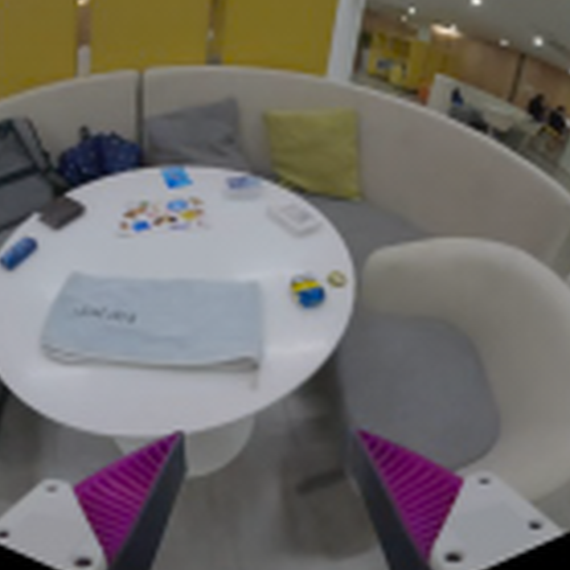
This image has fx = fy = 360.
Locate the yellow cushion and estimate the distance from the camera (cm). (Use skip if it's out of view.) x=305, y=145, 144.9 cm
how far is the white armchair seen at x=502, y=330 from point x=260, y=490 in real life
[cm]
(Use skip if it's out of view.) about 87.8 cm
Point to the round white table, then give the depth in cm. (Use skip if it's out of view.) x=67, y=387, 45.3 cm
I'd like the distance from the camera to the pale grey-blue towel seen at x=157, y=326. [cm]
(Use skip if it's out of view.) about 55.4 cm
